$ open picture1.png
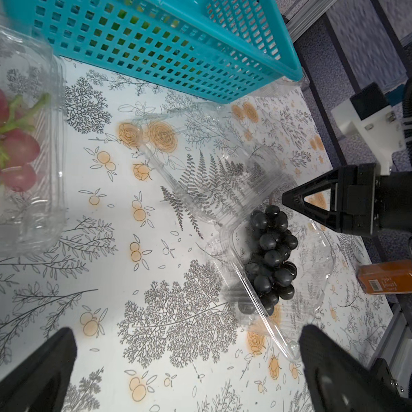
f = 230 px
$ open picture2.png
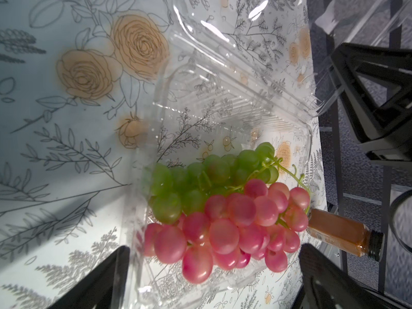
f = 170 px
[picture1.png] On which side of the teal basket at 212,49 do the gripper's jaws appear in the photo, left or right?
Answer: left
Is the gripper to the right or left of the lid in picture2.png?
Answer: left
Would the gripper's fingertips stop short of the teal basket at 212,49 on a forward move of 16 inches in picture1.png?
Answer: No.
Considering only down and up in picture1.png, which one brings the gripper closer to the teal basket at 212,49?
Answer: up
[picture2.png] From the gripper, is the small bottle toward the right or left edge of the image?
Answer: right
